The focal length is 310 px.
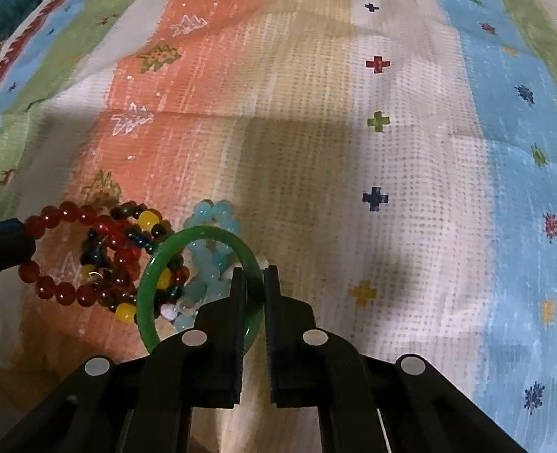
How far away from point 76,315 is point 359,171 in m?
0.213

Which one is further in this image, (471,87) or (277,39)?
(277,39)

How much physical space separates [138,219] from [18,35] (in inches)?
21.51

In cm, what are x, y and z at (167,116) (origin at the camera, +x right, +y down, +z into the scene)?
(-8.7, -8.6, 22.2)

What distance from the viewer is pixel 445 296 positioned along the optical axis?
160 millimetres

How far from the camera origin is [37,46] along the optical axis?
31.0 cm

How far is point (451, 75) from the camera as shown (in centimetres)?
20.5

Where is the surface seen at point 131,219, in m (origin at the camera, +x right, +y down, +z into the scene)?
(-0.099, -0.004, 0.195)

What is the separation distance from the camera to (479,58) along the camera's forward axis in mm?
208

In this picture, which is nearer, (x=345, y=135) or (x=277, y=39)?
(x=345, y=135)

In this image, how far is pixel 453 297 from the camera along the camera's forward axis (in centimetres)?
15.9

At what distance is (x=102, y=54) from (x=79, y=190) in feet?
0.565

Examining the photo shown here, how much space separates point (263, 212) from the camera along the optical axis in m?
0.191

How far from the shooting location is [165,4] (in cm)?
28.4

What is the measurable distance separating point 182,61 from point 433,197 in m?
0.229

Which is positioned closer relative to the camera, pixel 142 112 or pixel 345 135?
pixel 345 135

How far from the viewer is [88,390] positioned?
5.6 centimetres
